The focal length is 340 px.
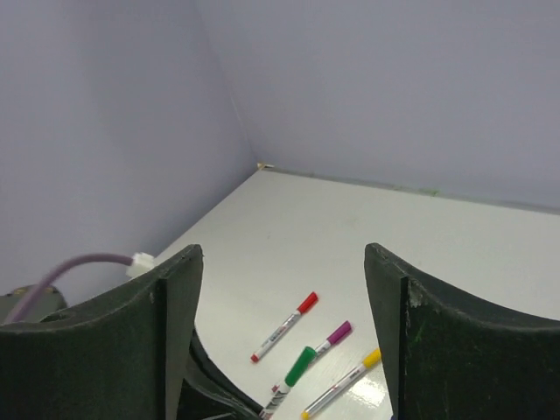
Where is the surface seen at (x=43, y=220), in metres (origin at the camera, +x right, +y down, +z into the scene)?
(-0.460, 0.010, 0.644)

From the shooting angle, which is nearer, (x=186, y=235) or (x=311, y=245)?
(x=311, y=245)

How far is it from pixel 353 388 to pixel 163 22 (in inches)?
30.85

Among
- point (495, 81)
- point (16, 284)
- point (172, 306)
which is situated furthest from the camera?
point (16, 284)

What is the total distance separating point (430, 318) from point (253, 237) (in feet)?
2.19

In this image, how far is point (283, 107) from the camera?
813 millimetres

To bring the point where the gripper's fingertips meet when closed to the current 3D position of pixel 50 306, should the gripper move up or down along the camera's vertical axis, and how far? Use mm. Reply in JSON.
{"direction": "down", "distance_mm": 54}

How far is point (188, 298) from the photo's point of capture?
12.6cm

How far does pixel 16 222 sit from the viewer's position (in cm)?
61.3

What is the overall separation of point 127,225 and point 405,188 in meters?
0.61

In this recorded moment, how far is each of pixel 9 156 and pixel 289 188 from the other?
1.826ft

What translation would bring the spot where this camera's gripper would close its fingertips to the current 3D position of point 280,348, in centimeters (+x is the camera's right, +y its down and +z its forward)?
(-0.7, 18.2, 35.7)

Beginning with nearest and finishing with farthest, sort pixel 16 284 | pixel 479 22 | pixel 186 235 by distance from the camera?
pixel 479 22, pixel 16 284, pixel 186 235

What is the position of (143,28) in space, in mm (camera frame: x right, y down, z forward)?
(-297, -387, 706)

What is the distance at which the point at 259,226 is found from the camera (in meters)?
0.77

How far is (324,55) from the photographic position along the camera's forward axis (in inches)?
26.04

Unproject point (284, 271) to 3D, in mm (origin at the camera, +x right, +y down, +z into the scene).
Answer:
(-2, 104, 629)

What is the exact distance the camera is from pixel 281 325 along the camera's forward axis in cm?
54.0

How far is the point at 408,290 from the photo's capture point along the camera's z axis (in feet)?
0.32

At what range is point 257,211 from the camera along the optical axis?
2.681 feet

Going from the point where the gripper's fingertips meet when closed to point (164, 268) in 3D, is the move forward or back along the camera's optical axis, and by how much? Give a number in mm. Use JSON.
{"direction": "back", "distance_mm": 36}

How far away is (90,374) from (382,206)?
0.67 meters

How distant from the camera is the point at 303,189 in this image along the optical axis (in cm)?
83.2

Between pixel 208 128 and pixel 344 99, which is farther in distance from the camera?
pixel 208 128

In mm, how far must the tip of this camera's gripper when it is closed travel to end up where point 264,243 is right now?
564

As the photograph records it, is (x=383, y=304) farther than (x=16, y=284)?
No

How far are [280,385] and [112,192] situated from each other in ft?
1.74
